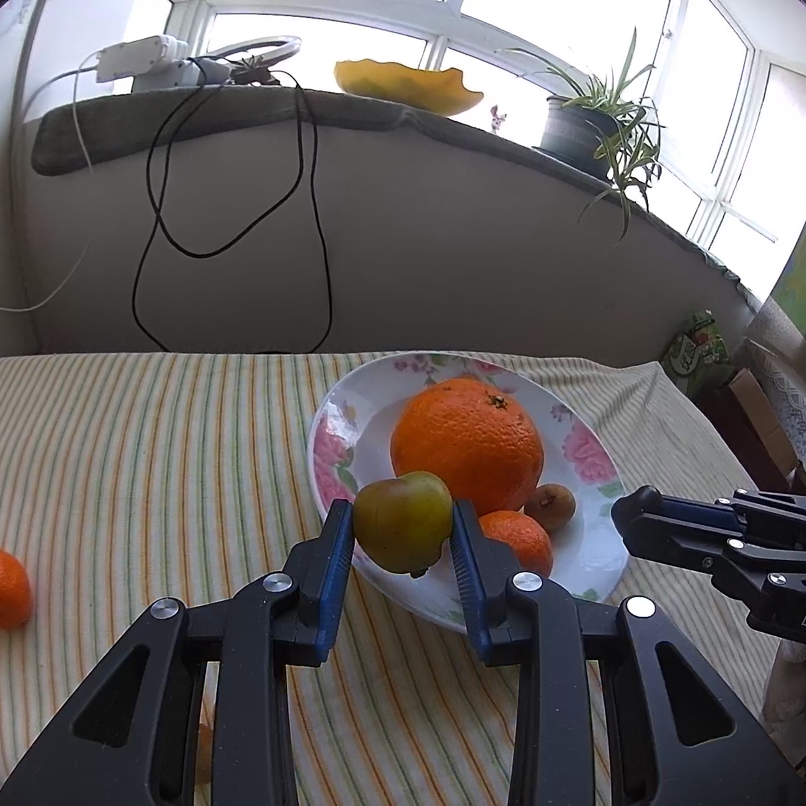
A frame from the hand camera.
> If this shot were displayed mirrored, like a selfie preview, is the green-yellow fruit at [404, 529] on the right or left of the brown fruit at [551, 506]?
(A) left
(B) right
B
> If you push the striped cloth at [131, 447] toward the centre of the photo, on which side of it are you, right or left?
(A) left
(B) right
A
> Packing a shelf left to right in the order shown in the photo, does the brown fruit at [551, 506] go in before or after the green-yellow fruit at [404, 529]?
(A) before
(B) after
B
